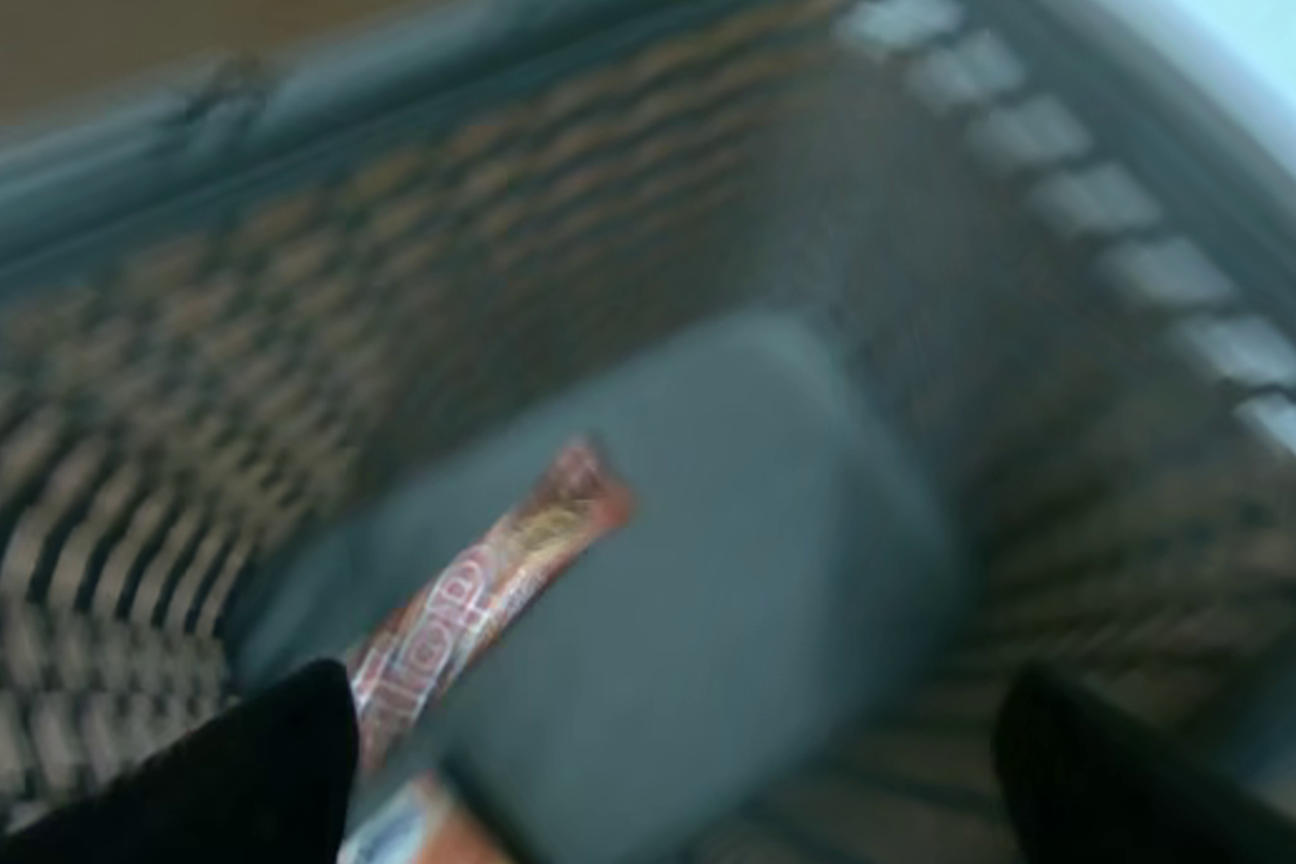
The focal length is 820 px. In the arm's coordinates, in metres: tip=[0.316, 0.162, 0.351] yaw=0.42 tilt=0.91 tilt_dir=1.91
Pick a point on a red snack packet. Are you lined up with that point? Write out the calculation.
Red snack packet: at (430, 639)
Spot straight below the gripper: (597, 781)
Gap right in the image: about -0.086 m
Gap up in the image: about 0.063 m
Image right, in the arm's axes = (cos(yaw), sin(yaw)) = (cos(0.42), sin(0.42)) = (0.913, 0.408)
Image up, in the arm's axes = (-sin(yaw), cos(yaw)) = (-0.408, 0.913)
Move = gap right * image right + gap up * image up = -0.086 * (0.913, 0.408) + 0.063 * (-0.408, 0.913) = (-0.104, 0.022) m
New position = tip + move = (0.316, 0.162) + (-0.104, 0.022) = (0.212, 0.184) m
Length of the move = sqrt((-0.104)^2 + 0.022^2) = 0.106 m
Lined up (within 0.02 m)? 0.106 >= 0.02, so no
